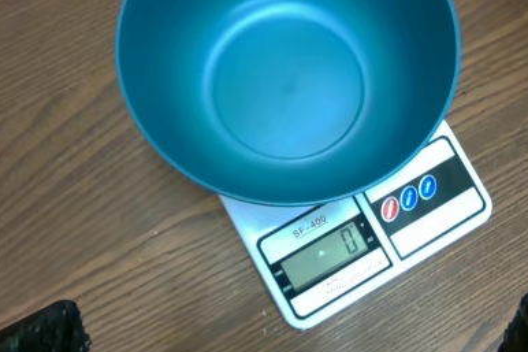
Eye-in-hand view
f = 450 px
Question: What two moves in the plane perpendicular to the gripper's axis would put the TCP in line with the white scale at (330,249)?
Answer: The alignment correction needed for the white scale at (330,249) in the end effector's frame is 1.8 cm right and 9.4 cm down.

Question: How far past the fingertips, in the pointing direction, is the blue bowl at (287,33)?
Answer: 23.1 cm.

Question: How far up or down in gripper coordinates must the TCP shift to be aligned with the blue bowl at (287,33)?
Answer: The up/down move of the end effector in its own frame that lines it up with the blue bowl at (287,33) is 2.4 cm up.

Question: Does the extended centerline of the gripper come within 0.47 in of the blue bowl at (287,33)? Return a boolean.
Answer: False

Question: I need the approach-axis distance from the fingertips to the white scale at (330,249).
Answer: Approx. 15.5 cm.

